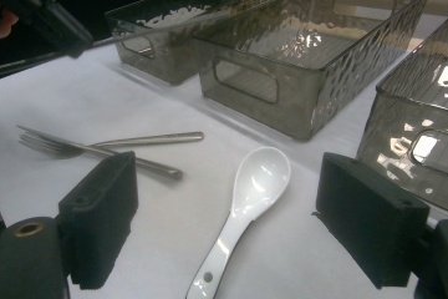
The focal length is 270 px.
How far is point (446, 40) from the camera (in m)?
0.284
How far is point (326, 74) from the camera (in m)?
0.220
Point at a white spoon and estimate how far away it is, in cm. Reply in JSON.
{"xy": [264, 171], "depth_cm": 24.0}
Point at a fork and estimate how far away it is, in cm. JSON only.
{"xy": [51, 146], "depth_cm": 30.4}
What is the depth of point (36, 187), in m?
0.262
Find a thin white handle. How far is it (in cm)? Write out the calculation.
Position in the image: (205, 283)
Endpoints: (209, 254), (227, 263)
Span in the image = √((227 - 209)² + (263 - 254)²) = 20 px
True span ≈ 1.3 cm
Distance = focal length × true span / span in the image = 270 × 1.3 / 20 = 17.6 cm
